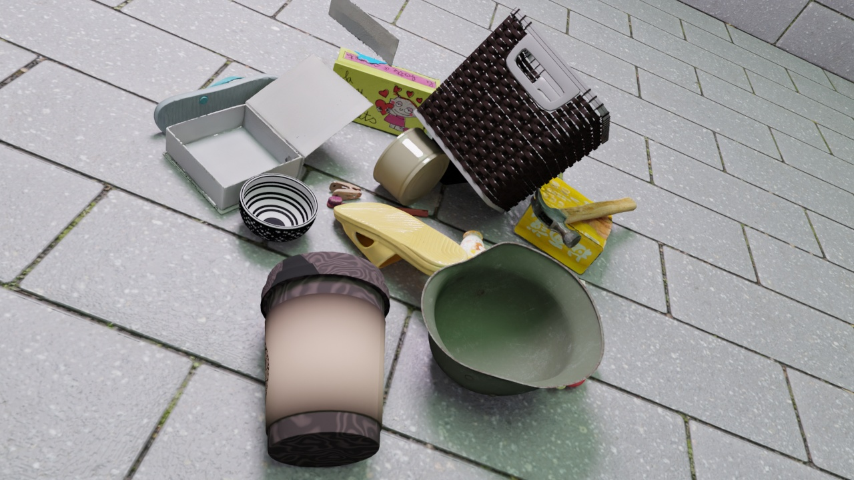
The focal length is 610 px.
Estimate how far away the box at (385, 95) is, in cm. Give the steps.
Endpoints: (334, 61), (430, 94)
Real size ~ 20.8 cm
Size in pixels = sqrt((430 - 334)**2 + (94 - 61)**2) = 102 px
Depth = focal length * real size / size in pixels = 610 * 20.8 / 102 = 124.4 cm
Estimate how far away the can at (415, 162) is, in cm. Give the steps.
Endpoints: (434, 141), (387, 191)
Real size ~ 12.5 cm
Size in pixels = sqrt((434 - 387)**2 + (191 - 141)**2) = 69 px
Depth = focal length * real size / size in pixels = 610 * 12.5 / 69 = 110.5 cm
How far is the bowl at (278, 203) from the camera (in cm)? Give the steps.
Endpoints: (239, 207), (318, 207)
Real size ~ 12.5 cm
Size in pixels = 318 - 239 = 79 px
Depth = focal length * real size / size in pixels = 610 * 12.5 / 79 = 96.5 cm
